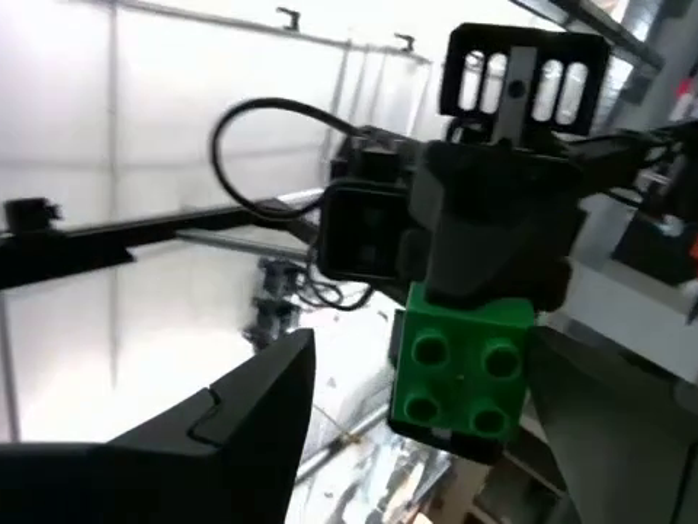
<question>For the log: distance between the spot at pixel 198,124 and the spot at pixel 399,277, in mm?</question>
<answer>around 2221 millimetres</answer>
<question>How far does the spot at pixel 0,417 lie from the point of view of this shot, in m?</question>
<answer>around 2.060 metres</answer>
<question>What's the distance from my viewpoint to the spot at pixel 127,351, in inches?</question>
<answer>around 98.5 inches</answer>
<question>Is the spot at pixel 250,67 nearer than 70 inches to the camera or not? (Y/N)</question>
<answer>N</answer>
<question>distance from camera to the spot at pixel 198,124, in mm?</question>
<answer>around 2225 millimetres</answer>
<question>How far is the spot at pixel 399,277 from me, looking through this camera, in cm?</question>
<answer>around 22.8 centimetres</answer>
